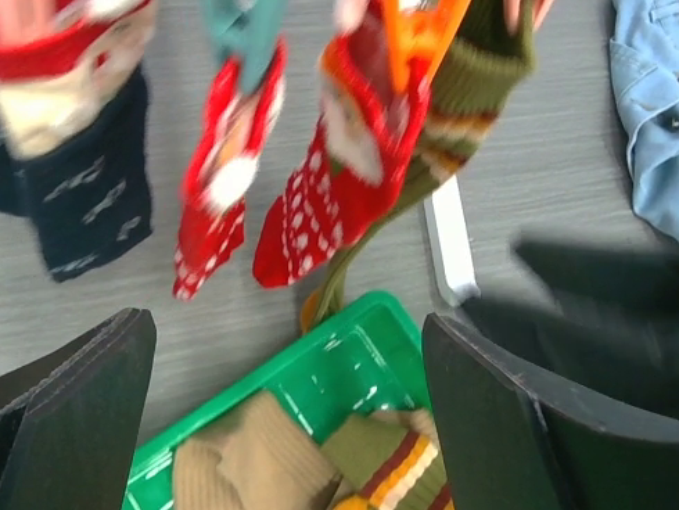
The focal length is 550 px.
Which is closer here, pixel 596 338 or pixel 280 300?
pixel 596 338

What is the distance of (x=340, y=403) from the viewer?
0.45m

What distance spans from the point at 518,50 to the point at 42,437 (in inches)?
7.99

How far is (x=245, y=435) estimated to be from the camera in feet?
1.27

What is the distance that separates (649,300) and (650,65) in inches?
19.85

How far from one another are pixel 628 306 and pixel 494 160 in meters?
0.34

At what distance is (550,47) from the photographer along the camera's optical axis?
662mm

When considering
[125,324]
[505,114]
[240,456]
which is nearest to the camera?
[125,324]

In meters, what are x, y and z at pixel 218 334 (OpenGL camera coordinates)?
(-0.099, -0.065, -0.440)

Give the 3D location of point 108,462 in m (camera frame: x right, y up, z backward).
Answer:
(-0.048, -0.043, -0.110)

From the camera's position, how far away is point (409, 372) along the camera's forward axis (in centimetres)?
44.8

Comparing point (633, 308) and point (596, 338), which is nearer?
point (596, 338)

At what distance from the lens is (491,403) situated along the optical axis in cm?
10.1

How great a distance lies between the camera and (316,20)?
1.894 feet

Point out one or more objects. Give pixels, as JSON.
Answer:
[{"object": "olive striped sock", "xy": [466, 89]}]

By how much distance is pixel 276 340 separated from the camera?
452 millimetres

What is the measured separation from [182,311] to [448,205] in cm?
26.2

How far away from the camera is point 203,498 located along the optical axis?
388mm
